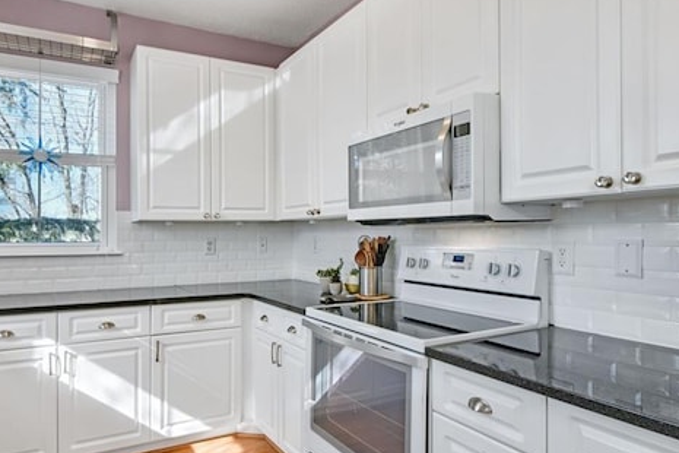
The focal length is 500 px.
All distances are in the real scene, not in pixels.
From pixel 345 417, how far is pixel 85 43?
2.40 m

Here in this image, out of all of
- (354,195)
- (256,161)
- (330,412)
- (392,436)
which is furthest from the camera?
(256,161)

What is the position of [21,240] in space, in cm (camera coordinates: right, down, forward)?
(-190, 8, 278)

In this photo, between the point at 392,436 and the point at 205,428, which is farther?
the point at 205,428

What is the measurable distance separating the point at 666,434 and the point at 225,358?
228 centimetres

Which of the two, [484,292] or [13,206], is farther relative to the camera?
[13,206]

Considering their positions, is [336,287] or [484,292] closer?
[484,292]

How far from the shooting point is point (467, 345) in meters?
1.63

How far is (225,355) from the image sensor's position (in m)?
2.85

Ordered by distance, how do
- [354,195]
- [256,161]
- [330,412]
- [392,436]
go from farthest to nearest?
[256,161]
[354,195]
[330,412]
[392,436]

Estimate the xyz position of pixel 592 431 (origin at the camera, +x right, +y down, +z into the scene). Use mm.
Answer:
(578, 475, 1181)

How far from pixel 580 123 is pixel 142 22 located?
2.74m

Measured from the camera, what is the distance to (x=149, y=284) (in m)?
3.12

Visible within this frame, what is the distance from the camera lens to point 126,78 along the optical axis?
10.2ft

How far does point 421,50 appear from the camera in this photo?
2.16 metres

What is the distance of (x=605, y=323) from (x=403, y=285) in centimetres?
94

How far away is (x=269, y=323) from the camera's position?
275cm

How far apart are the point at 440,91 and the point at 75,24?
7.53 feet

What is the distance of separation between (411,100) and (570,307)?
41.1 inches

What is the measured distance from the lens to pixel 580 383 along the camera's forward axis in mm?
1262

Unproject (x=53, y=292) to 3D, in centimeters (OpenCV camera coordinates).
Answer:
(-169, 39, 275)

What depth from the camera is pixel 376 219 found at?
7.61 ft

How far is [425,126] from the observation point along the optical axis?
2.02 metres
